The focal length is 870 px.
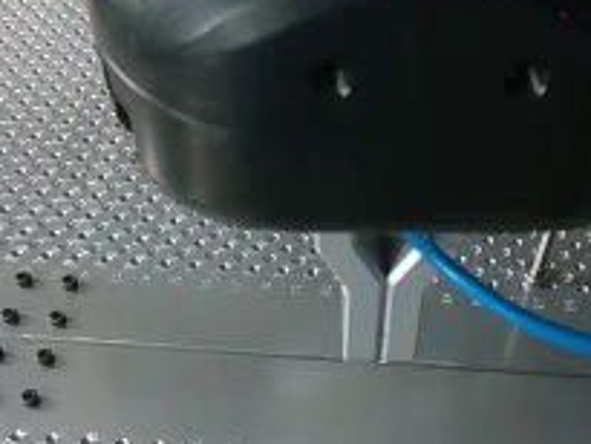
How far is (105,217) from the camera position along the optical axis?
2.032ft

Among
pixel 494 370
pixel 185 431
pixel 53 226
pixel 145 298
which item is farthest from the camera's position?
pixel 53 226

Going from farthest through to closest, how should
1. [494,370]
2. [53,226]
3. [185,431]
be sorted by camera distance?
1. [53,226]
2. [494,370]
3. [185,431]

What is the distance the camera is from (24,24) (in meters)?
0.79

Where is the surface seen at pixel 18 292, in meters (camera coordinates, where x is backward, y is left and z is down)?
(-0.570, 0.179, 0.046)

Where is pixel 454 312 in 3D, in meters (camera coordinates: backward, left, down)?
(-0.560, -0.102, 0.059)

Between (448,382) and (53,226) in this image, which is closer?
(448,382)

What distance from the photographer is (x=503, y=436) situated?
495 mm

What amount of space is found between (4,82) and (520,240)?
42.9 centimetres

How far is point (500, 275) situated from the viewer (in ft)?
1.91

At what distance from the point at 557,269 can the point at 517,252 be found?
0.03 metres

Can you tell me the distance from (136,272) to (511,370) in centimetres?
25.1

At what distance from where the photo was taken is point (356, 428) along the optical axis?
1.637 feet

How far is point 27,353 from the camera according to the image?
53.6cm

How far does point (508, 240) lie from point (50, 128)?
356mm

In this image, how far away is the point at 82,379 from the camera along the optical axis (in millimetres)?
522

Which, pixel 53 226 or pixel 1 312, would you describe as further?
pixel 53 226

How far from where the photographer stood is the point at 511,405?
51.0 centimetres

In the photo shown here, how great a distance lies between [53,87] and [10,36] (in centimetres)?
8.6

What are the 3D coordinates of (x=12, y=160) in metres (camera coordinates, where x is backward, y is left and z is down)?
(-0.662, 0.209, -0.045)

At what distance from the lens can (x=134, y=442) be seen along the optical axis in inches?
19.33

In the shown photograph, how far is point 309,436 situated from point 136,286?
0.16m

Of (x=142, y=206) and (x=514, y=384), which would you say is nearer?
(x=514, y=384)
